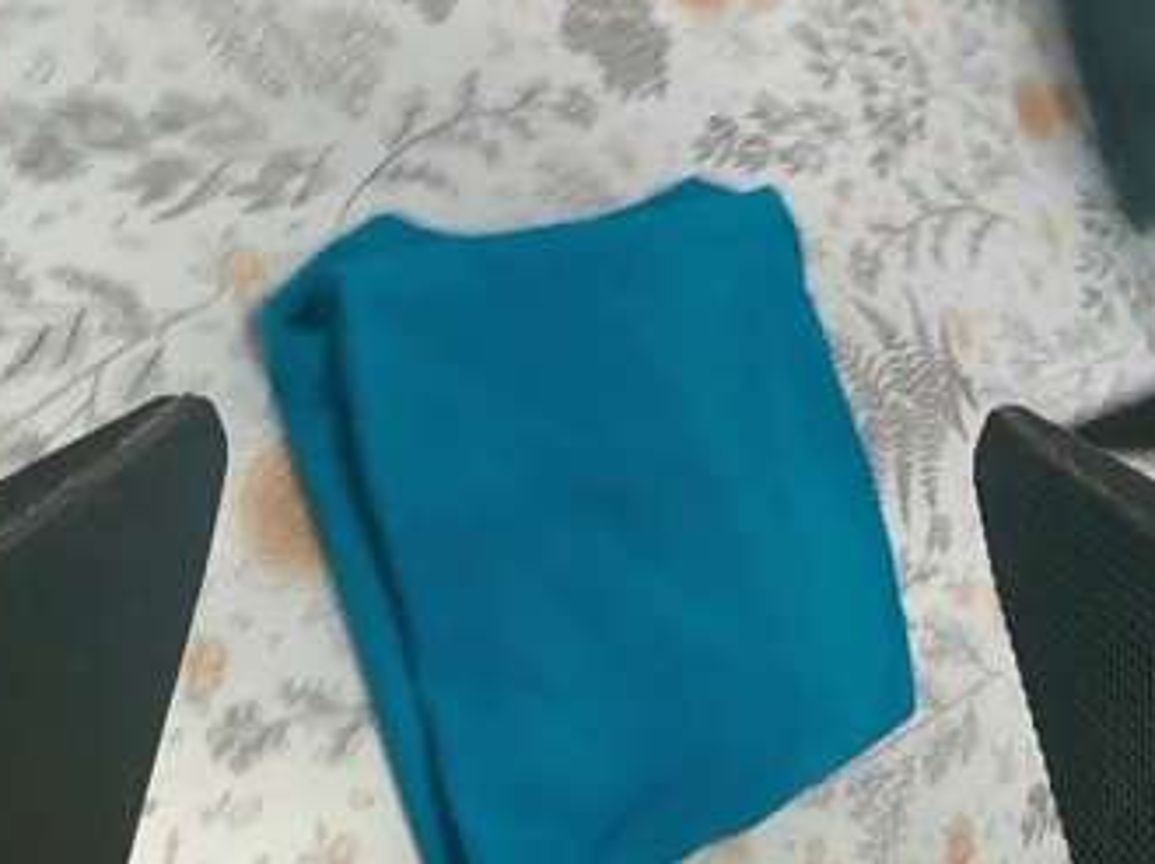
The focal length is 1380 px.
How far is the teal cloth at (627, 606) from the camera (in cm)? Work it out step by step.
Actual size ≈ 20.4 cm
Opposite edges: (511, 236), (702, 844)
Size in pixels = √((702 − 511)² + (844 − 236)²) = 637 px
Depth = focal length × actual size ÷ size in pixels = 1380 × 20.4 ÷ 637 = 44.2 cm
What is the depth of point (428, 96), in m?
0.456
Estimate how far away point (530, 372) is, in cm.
43.2
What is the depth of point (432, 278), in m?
0.411
